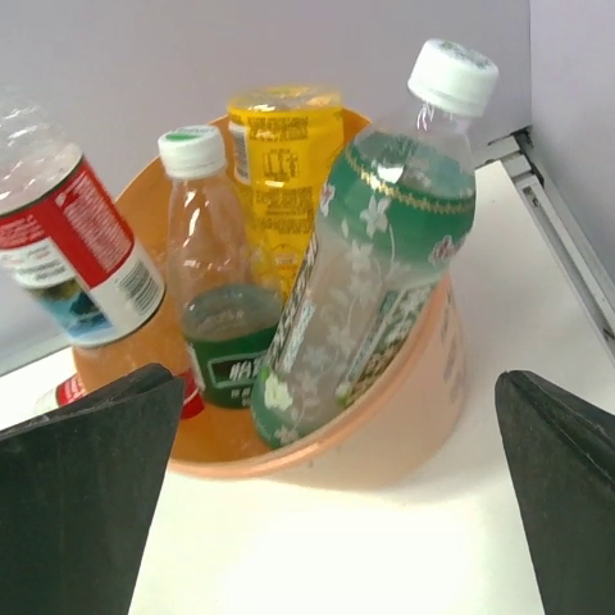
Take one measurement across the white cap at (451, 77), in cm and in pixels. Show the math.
Actual span ≈ 2.9 cm
Edges: (417, 62), (491, 94)
Apparent span = sqrt((491 - 417)^2 + (94 - 62)^2) = 81 px
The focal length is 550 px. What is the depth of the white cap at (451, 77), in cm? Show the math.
Distance = focal length * actual span / apparent span = 550 * 2.9 / 81 = 19.7 cm
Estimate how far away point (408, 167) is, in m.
0.20
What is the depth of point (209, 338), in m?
0.31
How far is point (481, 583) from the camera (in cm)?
43.7
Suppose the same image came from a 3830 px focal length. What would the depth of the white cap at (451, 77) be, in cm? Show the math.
Distance = focal length * actual span / apparent span = 3830 * 2.9 / 81 = 137.1 cm
